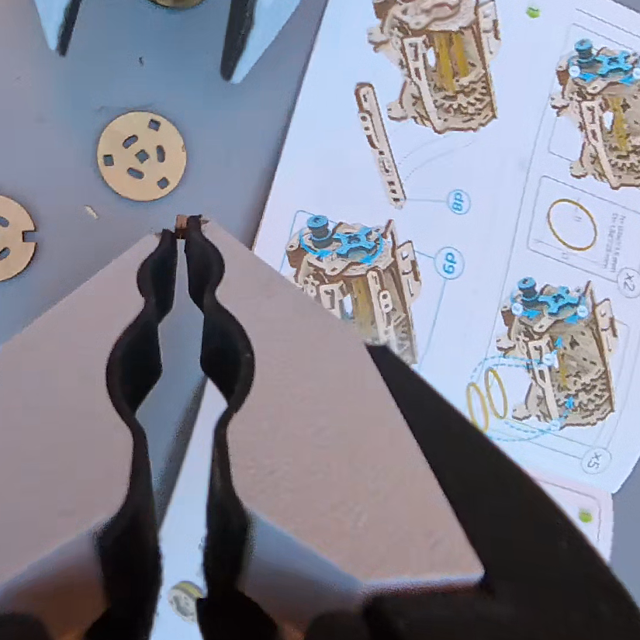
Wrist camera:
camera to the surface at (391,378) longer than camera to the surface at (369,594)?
Yes
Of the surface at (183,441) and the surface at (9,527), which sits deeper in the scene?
The surface at (183,441)
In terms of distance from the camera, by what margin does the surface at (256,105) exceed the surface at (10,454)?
0.112 metres
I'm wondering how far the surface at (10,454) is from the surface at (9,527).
0.011 metres
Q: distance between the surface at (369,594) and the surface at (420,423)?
0.027 metres
